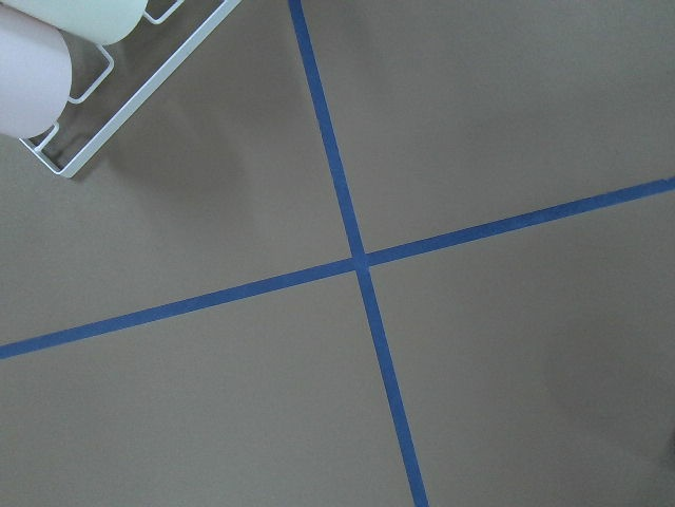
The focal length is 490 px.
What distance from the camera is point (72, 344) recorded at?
0.381 metres

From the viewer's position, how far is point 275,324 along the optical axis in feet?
1.225

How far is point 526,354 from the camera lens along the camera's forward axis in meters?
0.363

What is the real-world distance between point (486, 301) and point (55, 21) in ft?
1.088

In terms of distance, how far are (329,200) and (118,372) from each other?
21.0 cm

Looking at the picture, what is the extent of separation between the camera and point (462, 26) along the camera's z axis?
376mm

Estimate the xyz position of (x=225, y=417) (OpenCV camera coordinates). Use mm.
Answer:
(-86, 123, 373)

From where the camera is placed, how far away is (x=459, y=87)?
37.4 centimetres

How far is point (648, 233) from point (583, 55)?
14.2cm

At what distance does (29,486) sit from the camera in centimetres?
37.9

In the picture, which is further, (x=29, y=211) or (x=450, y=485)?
(x=29, y=211)

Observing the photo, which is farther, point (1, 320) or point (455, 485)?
point (1, 320)

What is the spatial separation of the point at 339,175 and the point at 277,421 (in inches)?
7.56

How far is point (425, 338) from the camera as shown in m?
0.367

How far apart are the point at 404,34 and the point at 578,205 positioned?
185mm

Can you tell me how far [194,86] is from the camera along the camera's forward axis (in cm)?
38.4

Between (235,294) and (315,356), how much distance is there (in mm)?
77

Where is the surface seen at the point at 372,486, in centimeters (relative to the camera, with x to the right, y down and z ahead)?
(2.6, 17.1, 36.5)

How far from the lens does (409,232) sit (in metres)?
0.371

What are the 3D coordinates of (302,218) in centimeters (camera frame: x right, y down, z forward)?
(-2.8, -2.9, 37.5)

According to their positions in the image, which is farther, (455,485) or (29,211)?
(29,211)
